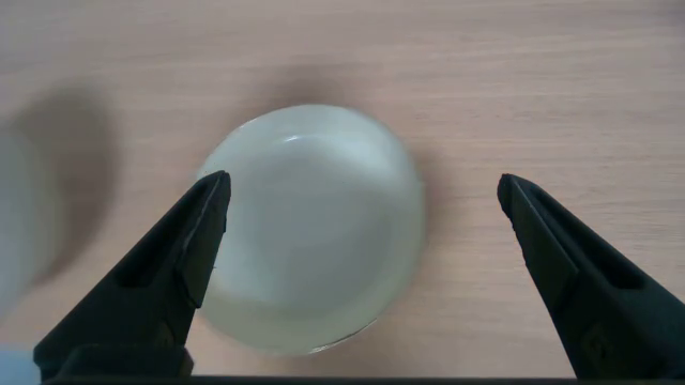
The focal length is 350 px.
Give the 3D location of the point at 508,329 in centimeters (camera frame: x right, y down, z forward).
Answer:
(8.5, 7.0, 17.9)

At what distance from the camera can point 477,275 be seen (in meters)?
0.191

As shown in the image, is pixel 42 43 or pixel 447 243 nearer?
pixel 447 243

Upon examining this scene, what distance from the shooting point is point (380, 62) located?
262 mm

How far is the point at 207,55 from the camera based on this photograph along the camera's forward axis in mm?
313

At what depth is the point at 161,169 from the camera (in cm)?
28.1

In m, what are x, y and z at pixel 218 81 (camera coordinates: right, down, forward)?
(-0.103, -0.094, 0.298)

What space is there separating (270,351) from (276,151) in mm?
127

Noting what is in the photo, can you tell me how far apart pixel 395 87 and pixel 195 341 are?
0.215 m

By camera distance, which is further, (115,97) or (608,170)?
(115,97)

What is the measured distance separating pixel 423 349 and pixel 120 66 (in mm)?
361

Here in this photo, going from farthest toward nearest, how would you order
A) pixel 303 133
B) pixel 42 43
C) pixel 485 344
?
pixel 42 43, pixel 303 133, pixel 485 344

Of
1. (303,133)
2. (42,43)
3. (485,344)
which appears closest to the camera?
(485,344)

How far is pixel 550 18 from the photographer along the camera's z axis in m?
0.238

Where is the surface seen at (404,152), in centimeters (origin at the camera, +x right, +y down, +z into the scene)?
(3.8, -2.4, 21.4)

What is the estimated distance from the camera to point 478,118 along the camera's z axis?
22.6 cm

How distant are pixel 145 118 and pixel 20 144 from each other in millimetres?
142

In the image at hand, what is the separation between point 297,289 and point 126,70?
0.278m

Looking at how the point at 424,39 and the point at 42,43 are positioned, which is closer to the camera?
the point at 424,39

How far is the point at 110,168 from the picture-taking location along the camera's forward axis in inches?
11.72

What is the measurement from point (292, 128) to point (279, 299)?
11.4 cm

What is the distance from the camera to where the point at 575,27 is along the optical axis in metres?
0.231

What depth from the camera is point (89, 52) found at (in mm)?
356
